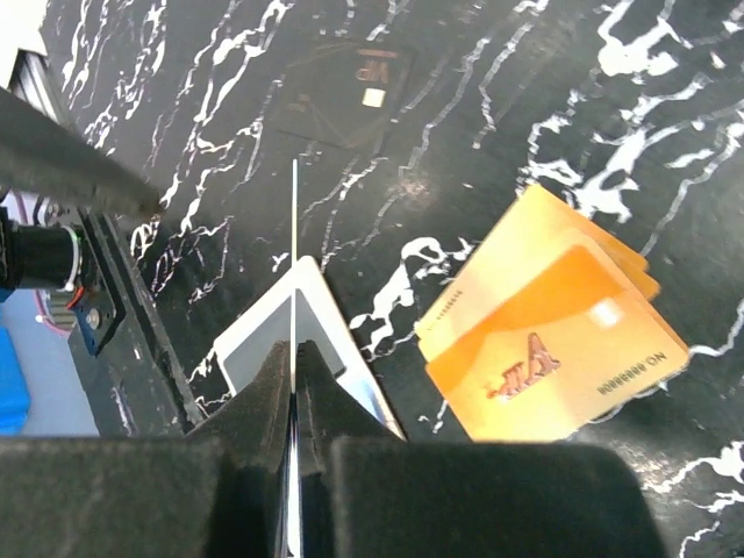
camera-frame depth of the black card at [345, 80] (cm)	27.4
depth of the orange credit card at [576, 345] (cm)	18.9
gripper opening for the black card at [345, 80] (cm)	5.5
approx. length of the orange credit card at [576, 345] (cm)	8.7
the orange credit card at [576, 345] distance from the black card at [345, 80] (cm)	17.7
